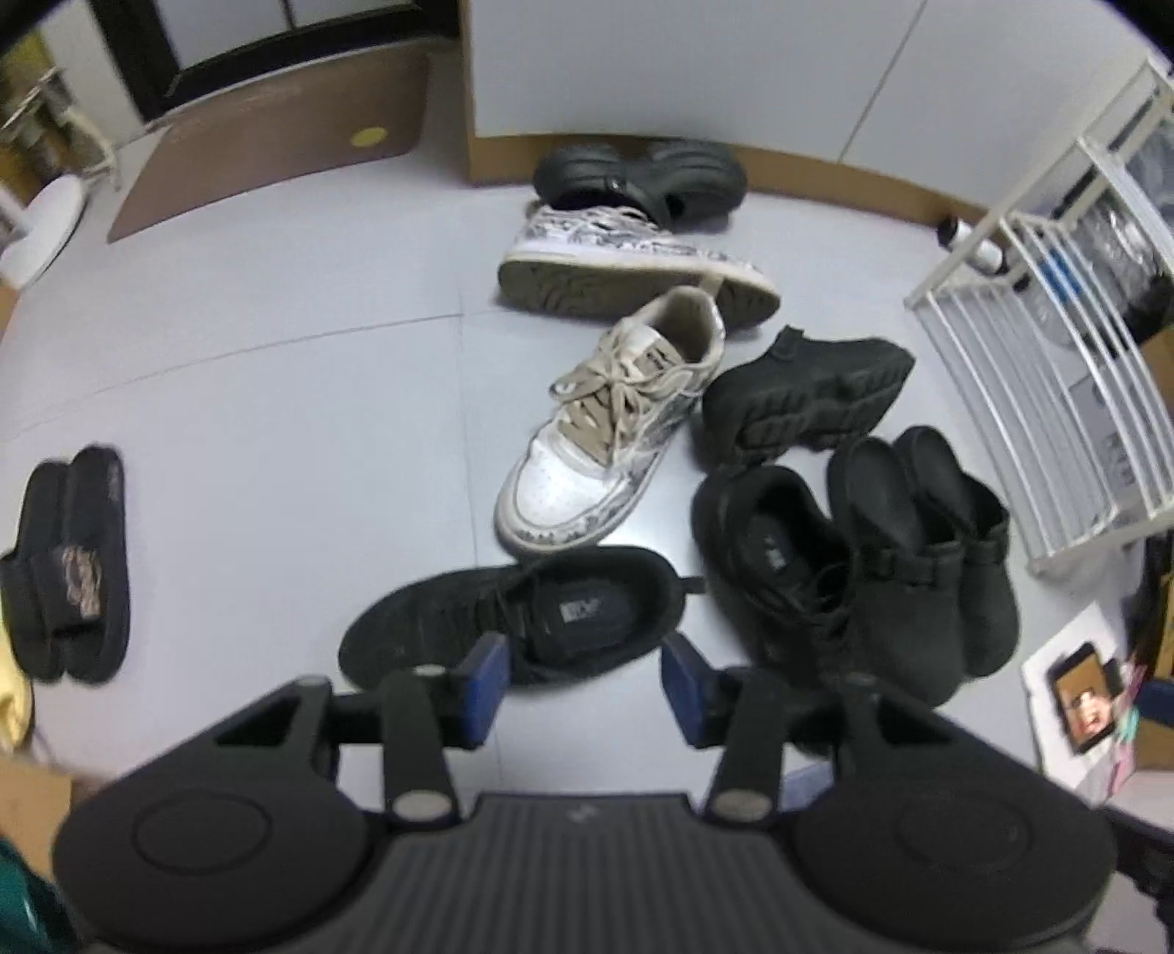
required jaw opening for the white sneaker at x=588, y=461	116 mm
